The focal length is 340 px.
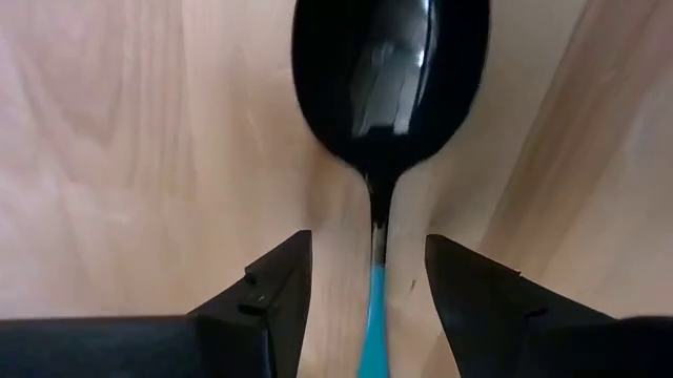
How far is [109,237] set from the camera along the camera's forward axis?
5.00 inches

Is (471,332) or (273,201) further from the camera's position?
(273,201)

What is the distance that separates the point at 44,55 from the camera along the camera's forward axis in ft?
0.307

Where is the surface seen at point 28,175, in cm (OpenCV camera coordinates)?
(-10.6, -0.6, 11.5)

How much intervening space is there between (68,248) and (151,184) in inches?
2.06

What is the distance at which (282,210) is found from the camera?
0.379ft

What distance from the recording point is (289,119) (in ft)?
0.324

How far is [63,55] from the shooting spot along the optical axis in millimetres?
93

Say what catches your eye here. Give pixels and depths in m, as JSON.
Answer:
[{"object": "spoon", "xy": [388, 96], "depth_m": 0.092}]

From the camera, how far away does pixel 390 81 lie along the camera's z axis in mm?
90

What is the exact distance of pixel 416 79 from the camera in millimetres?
90

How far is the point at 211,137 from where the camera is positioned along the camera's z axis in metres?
0.103

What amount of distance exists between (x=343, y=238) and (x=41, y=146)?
0.103 m

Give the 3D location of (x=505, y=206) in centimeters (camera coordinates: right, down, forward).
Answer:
(5.3, 0.5, 10.9)

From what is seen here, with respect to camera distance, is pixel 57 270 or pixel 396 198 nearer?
pixel 396 198

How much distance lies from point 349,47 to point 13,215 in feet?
0.447

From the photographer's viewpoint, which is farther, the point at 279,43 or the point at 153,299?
the point at 153,299

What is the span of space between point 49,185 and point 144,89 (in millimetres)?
55
